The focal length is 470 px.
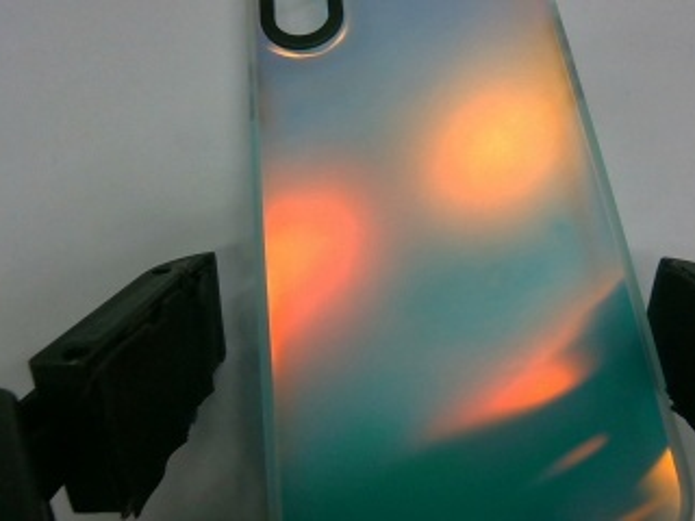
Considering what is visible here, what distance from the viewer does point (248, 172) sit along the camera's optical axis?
111mm

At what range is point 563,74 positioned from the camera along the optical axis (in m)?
0.11

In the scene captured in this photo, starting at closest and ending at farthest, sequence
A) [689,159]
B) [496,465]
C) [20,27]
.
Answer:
[496,465] → [689,159] → [20,27]

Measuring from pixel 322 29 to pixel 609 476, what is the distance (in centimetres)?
11.6

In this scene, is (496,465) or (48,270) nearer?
(496,465)

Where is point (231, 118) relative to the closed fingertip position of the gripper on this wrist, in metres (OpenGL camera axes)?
(-0.047, 0.042, -0.003)

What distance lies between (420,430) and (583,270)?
0.05 metres

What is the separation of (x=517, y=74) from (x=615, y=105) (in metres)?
0.03

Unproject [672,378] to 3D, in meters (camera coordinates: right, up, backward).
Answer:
(0.055, -0.020, -0.074)

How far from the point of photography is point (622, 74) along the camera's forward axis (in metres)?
0.11

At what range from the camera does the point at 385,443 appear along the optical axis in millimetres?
81

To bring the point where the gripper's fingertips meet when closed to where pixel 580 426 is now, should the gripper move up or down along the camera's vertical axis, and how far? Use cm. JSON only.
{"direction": "down", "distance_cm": 2.2}

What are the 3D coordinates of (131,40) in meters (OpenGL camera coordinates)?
(-0.054, 0.056, -0.124)

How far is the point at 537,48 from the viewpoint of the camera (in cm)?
11.5

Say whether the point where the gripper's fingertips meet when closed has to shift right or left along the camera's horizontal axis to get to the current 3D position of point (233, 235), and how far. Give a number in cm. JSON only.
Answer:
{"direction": "left", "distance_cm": 4.4}

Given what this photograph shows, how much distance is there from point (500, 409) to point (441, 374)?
0.01 m

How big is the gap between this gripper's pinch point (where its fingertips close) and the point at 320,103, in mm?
52

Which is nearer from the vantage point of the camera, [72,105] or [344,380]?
[344,380]

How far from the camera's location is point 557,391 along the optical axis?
8.1cm

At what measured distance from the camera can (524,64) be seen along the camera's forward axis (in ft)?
0.37

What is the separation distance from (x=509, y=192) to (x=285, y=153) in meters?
0.05

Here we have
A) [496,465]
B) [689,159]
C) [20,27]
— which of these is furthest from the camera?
[20,27]

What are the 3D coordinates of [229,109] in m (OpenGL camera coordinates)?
(-0.028, 0.036, -0.116)

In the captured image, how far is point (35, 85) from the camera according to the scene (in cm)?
12.1

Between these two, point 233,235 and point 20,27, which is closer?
point 233,235

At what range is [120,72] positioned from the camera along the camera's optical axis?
0.398ft

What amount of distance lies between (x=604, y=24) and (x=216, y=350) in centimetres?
12.3
